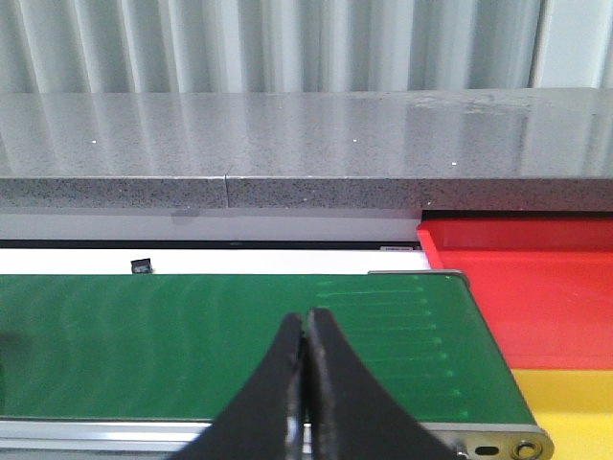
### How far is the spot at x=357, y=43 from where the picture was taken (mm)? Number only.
1011

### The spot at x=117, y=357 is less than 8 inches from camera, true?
No.

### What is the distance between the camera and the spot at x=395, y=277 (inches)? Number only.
14.6

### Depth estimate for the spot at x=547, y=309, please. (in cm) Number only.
44.3

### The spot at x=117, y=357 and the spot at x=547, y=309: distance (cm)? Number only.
37.3

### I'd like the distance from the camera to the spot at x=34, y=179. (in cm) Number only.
54.5

